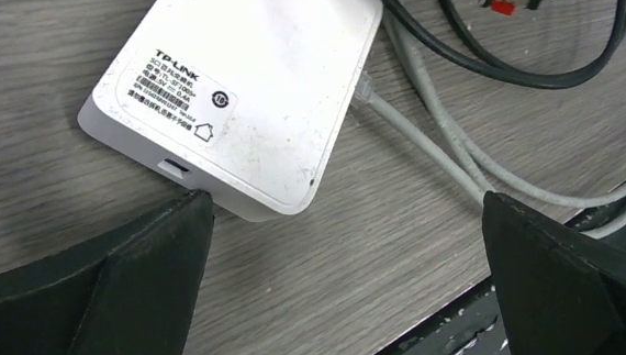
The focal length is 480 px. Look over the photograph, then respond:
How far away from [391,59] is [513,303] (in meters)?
0.131

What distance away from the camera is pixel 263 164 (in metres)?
0.148

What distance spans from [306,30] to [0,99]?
9.5cm

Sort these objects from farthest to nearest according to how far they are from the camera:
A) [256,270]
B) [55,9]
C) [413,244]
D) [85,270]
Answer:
[413,244] → [256,270] → [55,9] → [85,270]

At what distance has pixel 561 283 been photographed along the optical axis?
9.2 cm

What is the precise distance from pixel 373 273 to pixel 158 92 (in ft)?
0.393

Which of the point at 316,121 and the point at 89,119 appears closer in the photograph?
the point at 89,119

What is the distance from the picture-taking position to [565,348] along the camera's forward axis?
92 mm

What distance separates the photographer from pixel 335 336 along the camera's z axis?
0.196m

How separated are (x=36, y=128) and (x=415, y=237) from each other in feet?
0.507

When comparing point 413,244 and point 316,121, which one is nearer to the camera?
point 316,121

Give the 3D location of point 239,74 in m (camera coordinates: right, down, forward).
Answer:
(-0.022, -0.032, 0.147)

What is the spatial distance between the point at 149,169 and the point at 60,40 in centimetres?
4.8

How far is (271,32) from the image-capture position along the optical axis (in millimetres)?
155

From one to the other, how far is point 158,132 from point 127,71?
0.058 feet

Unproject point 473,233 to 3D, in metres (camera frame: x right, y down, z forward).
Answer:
(0.083, 0.029, 0.239)

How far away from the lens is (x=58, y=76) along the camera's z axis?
0.496 ft

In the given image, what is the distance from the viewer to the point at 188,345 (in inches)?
6.61

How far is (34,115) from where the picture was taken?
0.486 feet

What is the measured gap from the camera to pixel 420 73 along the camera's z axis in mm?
215

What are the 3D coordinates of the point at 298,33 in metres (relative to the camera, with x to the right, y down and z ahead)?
(-0.005, -0.049, 0.160)

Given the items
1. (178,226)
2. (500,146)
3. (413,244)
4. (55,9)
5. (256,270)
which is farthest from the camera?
(500,146)

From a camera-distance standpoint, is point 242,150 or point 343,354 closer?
point 242,150
